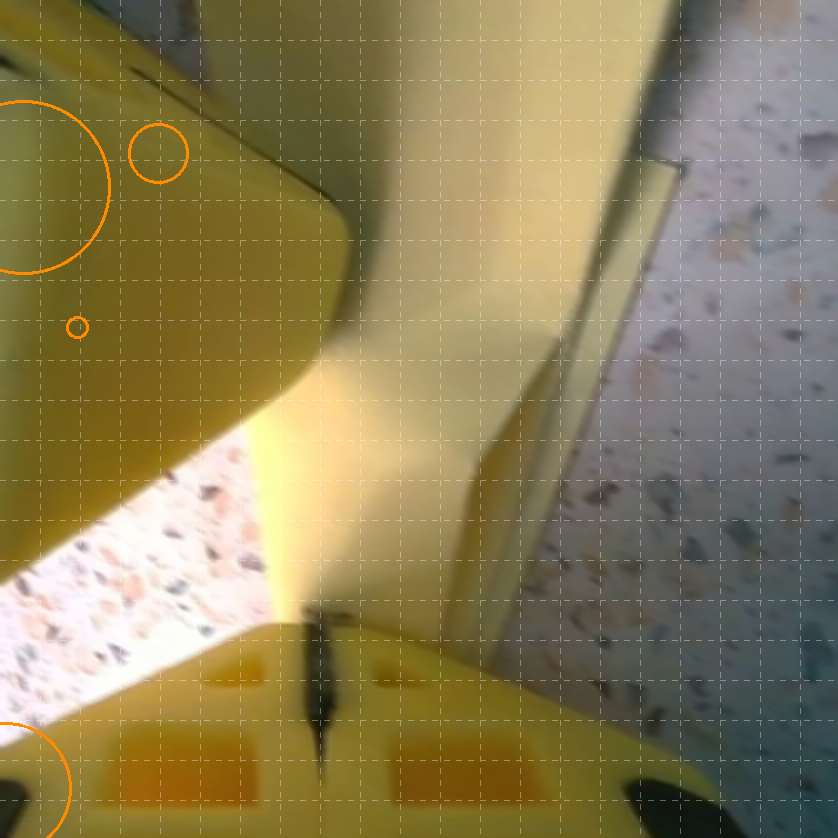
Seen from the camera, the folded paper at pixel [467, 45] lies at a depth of 7 centimetres.
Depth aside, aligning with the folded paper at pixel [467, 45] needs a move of 1 centimetre right and 6 centimetres up.
